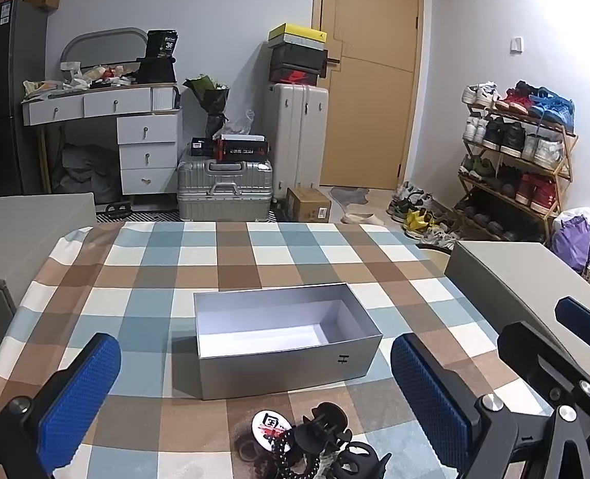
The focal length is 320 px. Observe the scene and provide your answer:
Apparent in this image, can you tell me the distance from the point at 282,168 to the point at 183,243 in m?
1.280

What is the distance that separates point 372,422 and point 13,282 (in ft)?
1.629

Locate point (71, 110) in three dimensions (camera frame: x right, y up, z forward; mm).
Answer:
(-1187, 726, 1311)

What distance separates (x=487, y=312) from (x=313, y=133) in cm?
144.7

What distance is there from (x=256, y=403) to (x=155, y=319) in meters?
0.174

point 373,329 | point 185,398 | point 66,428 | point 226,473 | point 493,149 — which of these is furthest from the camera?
point 493,149

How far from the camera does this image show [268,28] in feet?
5.884

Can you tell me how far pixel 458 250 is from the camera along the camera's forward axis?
0.579m

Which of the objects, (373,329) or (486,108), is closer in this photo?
(373,329)

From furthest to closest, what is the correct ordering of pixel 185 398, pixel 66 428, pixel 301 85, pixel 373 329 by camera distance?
pixel 301 85, pixel 373 329, pixel 185 398, pixel 66 428

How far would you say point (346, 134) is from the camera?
7.518 ft

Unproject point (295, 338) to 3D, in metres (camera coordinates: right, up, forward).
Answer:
(0.003, -0.120, 0.372)

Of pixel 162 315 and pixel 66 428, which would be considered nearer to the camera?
pixel 66 428

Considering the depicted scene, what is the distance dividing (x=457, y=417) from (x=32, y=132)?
223.9 cm

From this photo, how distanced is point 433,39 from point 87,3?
2561 millimetres

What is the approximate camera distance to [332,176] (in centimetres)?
243.0

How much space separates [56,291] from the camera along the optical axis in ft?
1.201

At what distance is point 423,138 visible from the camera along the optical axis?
2.345m

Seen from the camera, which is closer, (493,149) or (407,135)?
(493,149)

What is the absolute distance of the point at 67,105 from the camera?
1289 millimetres

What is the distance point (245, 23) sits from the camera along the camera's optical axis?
1741mm

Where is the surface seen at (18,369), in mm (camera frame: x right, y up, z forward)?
(-306, -148, 233)

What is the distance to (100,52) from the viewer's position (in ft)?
4.941
